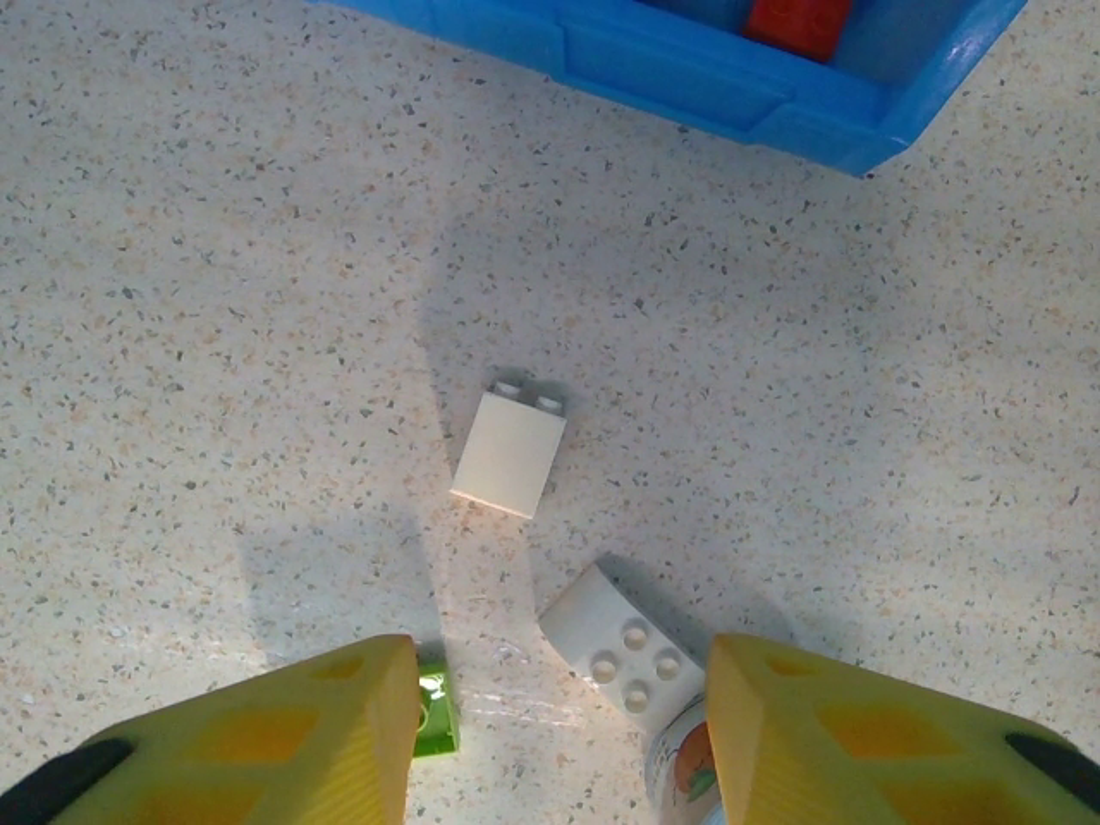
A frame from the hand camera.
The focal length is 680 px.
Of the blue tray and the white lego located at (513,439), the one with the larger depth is the white lego.
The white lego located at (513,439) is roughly 0.030 m across.
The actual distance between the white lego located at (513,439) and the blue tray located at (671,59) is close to 0.130 m.
